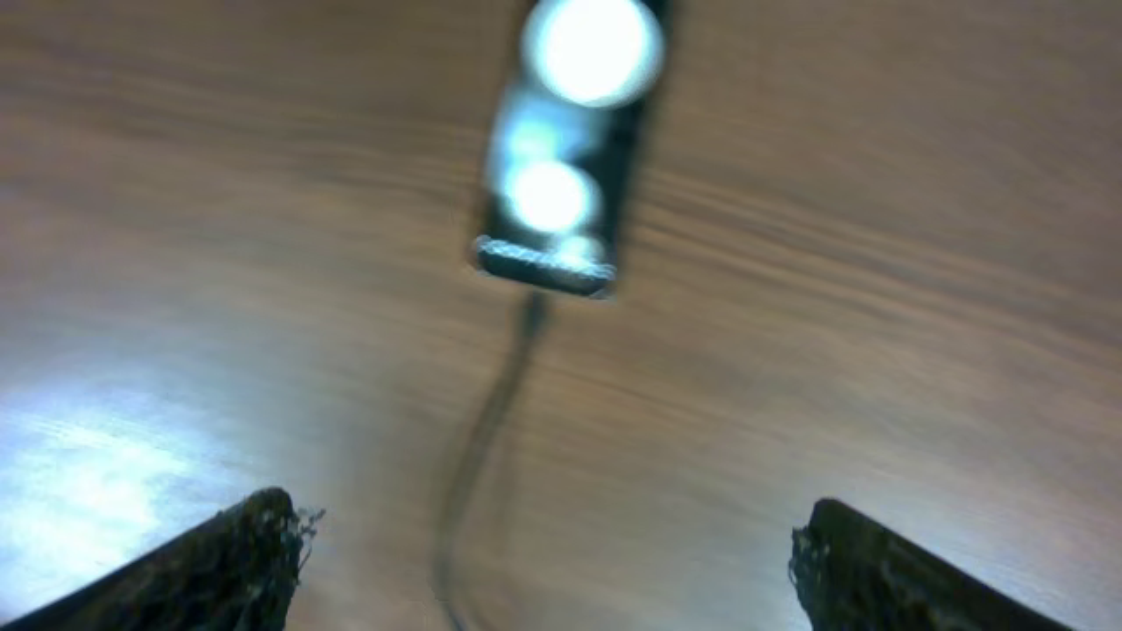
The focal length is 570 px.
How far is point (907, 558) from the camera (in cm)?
7.1
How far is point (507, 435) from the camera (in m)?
0.286
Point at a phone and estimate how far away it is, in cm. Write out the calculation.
Pixel: (589, 42)
Opposite edges: (495, 120), (637, 151)
Size in pixels = √((637 − 495)² + (151 − 120)²) = 145 px
Actual size ≈ 7.4 cm
Distance from the camera = focal length × actual size ÷ size in pixels = 570 × 7.4 ÷ 145 = 29.1 cm
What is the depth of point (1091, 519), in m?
0.257
